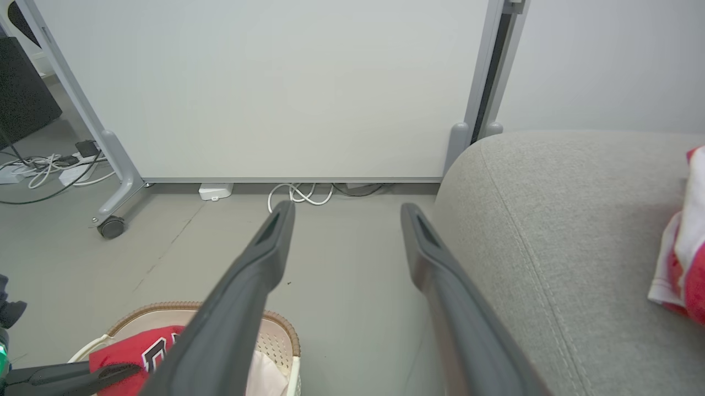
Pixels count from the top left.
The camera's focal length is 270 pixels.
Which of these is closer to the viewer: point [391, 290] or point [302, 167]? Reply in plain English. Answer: Depth-wise, of point [391, 290] and point [302, 167], the nearer is point [391, 290].
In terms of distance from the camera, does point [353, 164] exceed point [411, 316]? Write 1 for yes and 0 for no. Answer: 1
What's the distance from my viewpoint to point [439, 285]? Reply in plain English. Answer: The depth of point [439, 285] is 0.070 m.
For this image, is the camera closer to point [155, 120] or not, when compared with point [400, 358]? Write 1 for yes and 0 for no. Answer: 0
